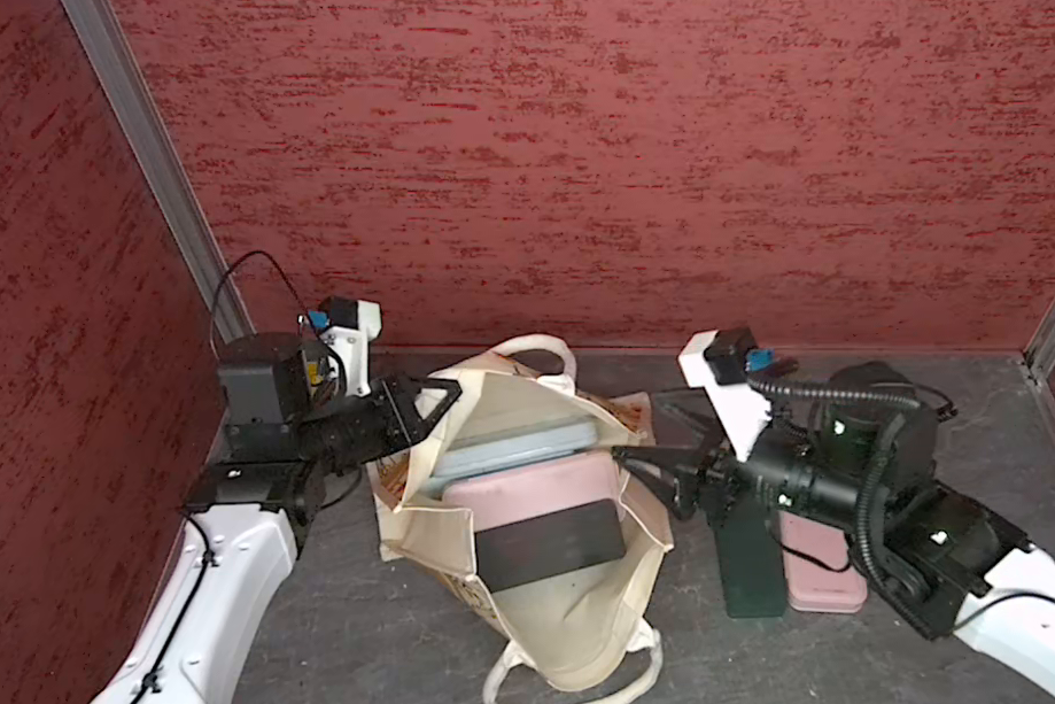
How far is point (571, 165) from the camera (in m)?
1.017
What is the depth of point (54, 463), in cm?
83.7
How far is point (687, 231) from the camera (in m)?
1.095
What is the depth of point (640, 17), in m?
0.879
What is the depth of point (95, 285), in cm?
90.5
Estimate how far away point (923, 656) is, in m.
0.945
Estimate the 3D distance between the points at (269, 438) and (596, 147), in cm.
55.5
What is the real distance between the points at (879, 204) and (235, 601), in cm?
88.8
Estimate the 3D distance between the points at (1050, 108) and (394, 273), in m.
0.848
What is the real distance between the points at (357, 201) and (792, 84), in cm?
55.1
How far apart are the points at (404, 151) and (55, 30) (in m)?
0.359
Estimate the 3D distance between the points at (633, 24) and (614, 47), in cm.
3.1
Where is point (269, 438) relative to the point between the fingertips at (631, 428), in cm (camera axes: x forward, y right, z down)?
-4.6, -27.7, 0.7
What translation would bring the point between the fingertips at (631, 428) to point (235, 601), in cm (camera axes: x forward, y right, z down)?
-16.2, -25.0, 10.7
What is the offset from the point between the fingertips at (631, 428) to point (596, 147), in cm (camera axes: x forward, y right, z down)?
31.6, -3.4, -33.7
